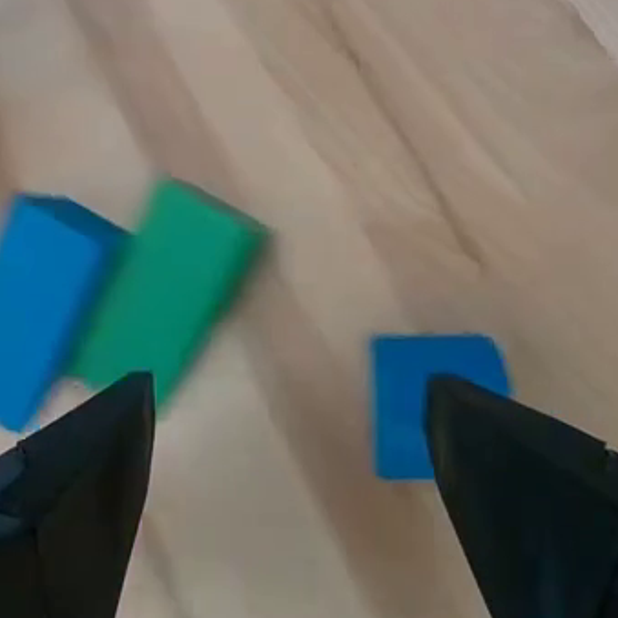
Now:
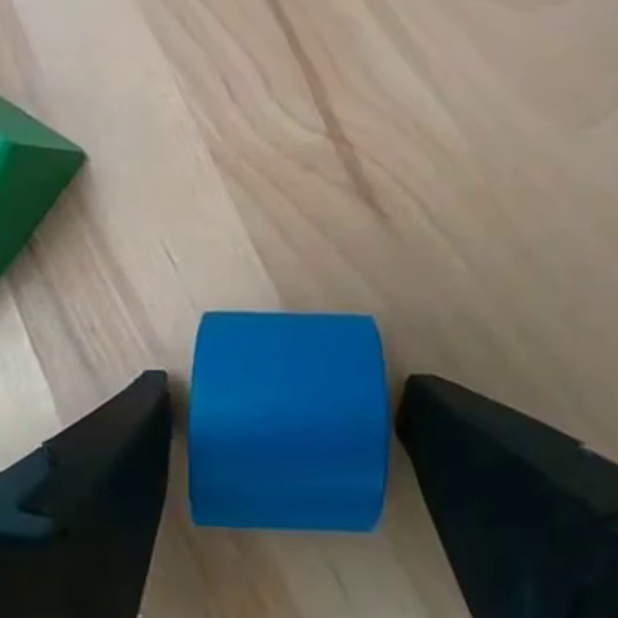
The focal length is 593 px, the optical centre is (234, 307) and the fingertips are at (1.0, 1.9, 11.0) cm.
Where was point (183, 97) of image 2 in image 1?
[338, 190]
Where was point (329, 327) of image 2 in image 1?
[461, 343]
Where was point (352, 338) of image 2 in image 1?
[479, 349]
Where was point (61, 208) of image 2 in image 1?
[256, 268]
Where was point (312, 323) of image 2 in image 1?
[449, 340]
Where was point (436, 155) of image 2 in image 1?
[516, 224]
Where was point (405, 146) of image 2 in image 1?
[494, 218]
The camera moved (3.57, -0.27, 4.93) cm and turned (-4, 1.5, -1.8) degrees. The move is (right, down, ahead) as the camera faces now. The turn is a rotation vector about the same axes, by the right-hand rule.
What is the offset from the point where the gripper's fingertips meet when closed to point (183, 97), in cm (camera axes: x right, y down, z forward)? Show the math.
Match in image 1: (338, 190)
Lens distortion: small
Without the rotation = (338, 190) rotated by (4, -1.5, 1.8) degrees = (328, 150)
Disparity in x = 328 − 183 = 145 px
Pixels from centre = 328 − 234 = 94 px
Depth = (focal length × move right − pixels from centre × move ahead) / disparity = (593 × 3.57 − 94 × 4.93) / 145 = (2117.01 − 463.42) / 145 = 1653.59 / 145 = 11.4 cm
Right of the camera = (x − centre x) × depth / focal length = (183 − 234) × 11.4 / 593 = -1.0 cm
Down from the camera = (y − centre y) × depth / focal length = (97 − 307) × 11.4 / 593 = -4.0 cm
Offset = (right, down, depth) − fingertips = (-1.0, -4.0, 11.4) − (1.0, 1.9, 11.0) = (-2.0, -5.9, 0.4) cm
Is that point where the fingertips would close? no
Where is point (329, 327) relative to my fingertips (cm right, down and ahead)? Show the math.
Match in image 1: (461, 343)
Lens distortion: small
Without the rotation = (461, 343) rotated by (4, -1.5, 1.8) degrees = (442, 308)
Disparity in x = 442 − 329 = 113 px
Pixels from centre = 442 − 234 = 208 px
Depth = (focal length × move right − pixels from centre × move ahead) / disparity = (593 × 3.57 − 208 × 4.93) / 113 = (2117.01 − 1025.44) / 113 = 1091.57 / 113 = 9.7 cm
Right of the camera = (x − centre x) × depth / focal length = (329 − 234) × 9.7 / 593 = 1.6 cm
Down from the camera = (y − centre y) × depth / focal length = (327 − 307) × 9.7 / 593 = 0.3 cm
Offset = (right, down, depth) − fingertips = (1.6, 0.3, 9.7) − (1.0, 1.9, 11.0) = (0.6, -1.6, -1.3) cm
Is that point where the fingertips would close? no
